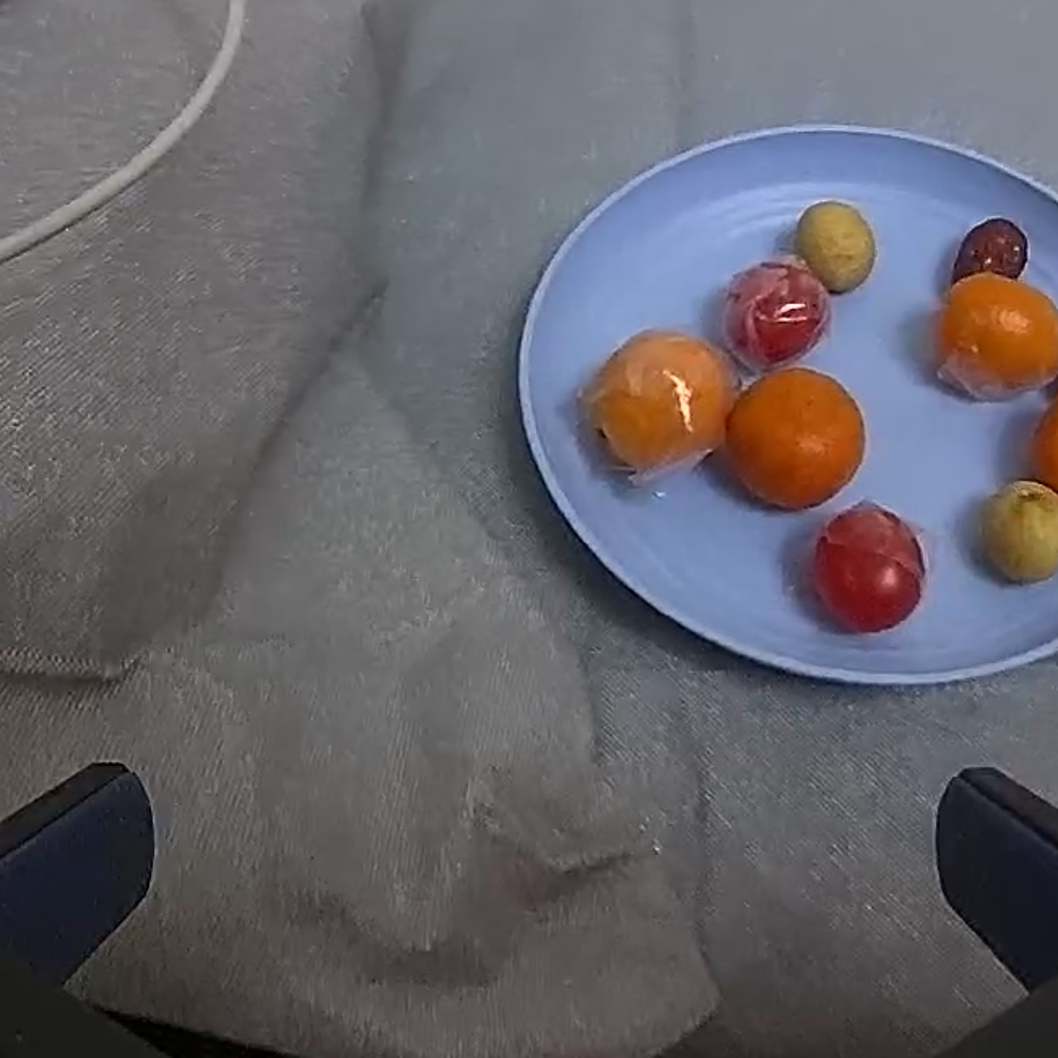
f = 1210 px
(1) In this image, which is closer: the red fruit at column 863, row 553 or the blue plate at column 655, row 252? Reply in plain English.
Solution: In the comparison between the red fruit at column 863, row 553 and the blue plate at column 655, row 252, the closer to the camera is the red fruit.
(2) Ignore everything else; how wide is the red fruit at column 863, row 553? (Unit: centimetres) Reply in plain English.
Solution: The real-world width of the red fruit at column 863, row 553 is close to 2.9 cm.
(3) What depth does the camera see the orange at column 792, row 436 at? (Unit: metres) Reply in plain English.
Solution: In camera coordinates, the orange at column 792, row 436 has a depth of 0.317 m.
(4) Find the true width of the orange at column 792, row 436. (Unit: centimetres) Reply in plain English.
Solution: The true width of the orange at column 792, row 436 is 3.8 cm.
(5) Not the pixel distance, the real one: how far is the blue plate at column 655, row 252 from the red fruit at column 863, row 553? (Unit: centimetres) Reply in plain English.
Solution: In the real scene, the blue plate at column 655, row 252 and the red fruit at column 863, row 553 are separated by 12.7 cm, point to point.
